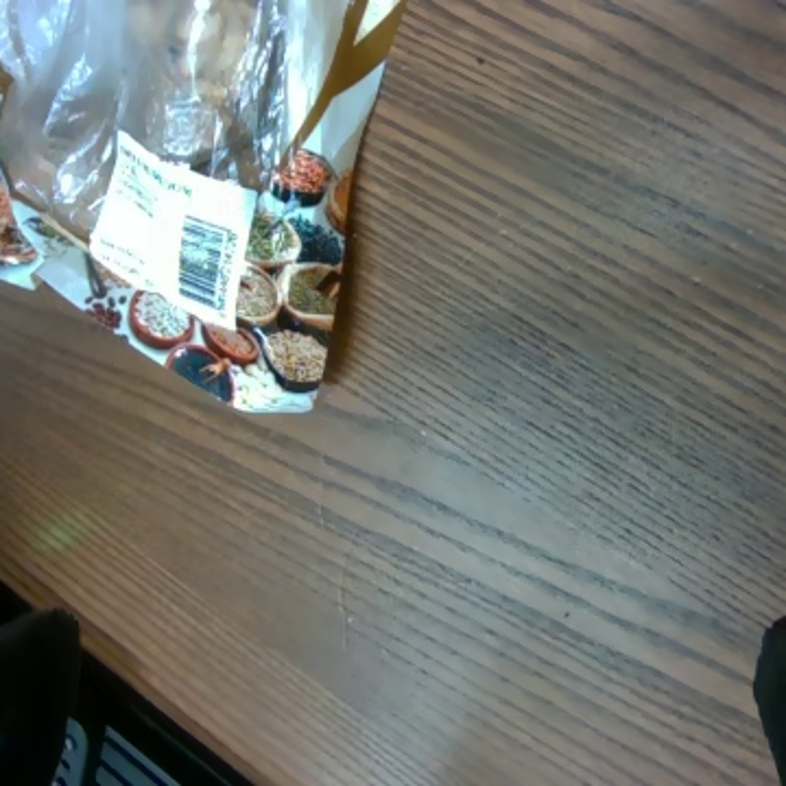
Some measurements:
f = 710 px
How far must the arm move sideways so the gripper is aligned with the white printed label at (169, 239)?
[1] left by 6.8 cm
[2] right by 6.8 cm
Answer: 1
How far must the arm move sideways so the gripper is aligned with the snack bag at (129, 175)?
[1] right by 7.9 cm
[2] left by 7.9 cm
Answer: 2
Does the TCP fall short of the white printed label at (169, 239) after 20 cm along its heading?
[1] No
[2] Yes
Answer: 1
